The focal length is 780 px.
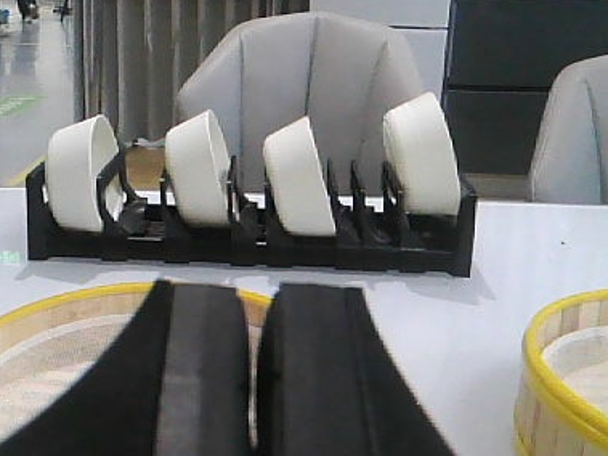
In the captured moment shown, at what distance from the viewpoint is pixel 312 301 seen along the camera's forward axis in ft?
0.369

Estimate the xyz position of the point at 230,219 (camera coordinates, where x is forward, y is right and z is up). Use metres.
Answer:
(0.713, -0.067, 0.008)

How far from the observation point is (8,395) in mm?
450

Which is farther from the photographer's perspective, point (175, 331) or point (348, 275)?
point (348, 275)

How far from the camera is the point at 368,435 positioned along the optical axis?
3.33 inches

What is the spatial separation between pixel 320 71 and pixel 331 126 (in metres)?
0.114

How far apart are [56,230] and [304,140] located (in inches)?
9.37

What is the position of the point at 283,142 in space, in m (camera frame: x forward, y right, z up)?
(0.704, -0.019, 0.077)

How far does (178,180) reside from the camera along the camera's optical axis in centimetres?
69.8

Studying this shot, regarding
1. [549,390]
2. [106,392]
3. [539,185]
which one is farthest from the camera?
[539,185]

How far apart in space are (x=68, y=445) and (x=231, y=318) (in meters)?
0.034

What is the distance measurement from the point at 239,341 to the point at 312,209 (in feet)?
1.942

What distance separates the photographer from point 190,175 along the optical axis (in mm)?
694

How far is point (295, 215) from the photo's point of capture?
0.697 meters

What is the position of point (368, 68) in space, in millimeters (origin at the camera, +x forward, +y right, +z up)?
(1496, 123, 305)

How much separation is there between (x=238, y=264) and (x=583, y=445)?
37.5 centimetres

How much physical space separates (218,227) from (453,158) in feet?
0.716

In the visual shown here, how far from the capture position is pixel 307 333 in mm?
104

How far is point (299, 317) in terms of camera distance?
0.108m

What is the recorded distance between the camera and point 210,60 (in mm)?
1523

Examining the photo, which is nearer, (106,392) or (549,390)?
(106,392)

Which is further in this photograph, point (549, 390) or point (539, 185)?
point (539, 185)

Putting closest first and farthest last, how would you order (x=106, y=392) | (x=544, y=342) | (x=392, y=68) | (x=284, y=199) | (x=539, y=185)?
(x=106, y=392) < (x=544, y=342) < (x=284, y=199) < (x=539, y=185) < (x=392, y=68)
